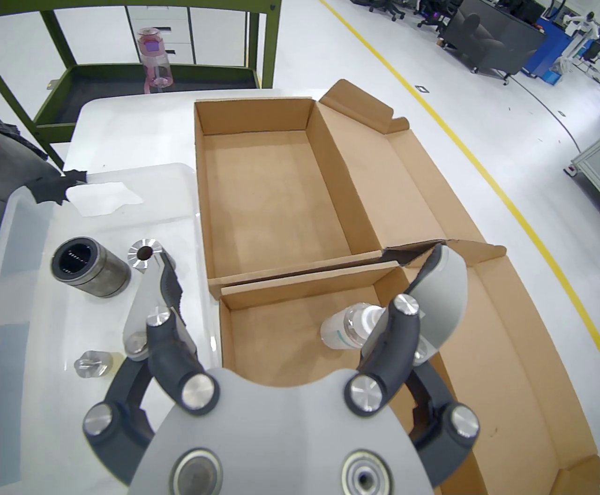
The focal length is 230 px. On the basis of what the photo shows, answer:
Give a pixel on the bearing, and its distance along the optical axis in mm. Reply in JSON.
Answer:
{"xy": [89, 266], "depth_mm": 225}

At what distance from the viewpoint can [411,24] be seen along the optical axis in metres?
3.003

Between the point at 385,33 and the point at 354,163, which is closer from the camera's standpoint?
the point at 354,163

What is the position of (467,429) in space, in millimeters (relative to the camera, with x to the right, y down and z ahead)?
(53, 58, 61)

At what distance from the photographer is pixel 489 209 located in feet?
4.322

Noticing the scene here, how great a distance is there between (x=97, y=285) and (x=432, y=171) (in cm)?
59.4

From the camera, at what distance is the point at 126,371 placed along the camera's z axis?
0.253 feet

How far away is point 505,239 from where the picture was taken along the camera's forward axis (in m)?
1.221

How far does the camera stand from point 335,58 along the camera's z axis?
1970 mm

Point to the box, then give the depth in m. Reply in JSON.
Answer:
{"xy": [272, 338], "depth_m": 0.281}

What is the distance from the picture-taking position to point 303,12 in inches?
96.65

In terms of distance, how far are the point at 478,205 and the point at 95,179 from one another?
1.749 metres

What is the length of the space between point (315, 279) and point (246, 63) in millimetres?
1999

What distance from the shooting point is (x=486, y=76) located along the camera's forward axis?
2542mm

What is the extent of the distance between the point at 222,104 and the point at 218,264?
0.925 feet

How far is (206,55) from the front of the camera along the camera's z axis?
61.35 inches

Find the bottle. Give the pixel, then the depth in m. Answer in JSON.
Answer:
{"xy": [348, 328], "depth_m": 0.204}

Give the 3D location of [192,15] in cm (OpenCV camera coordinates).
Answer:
(-65.1, -146.2, 134.7)

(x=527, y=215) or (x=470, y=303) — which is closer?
(x=470, y=303)

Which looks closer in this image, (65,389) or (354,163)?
(65,389)
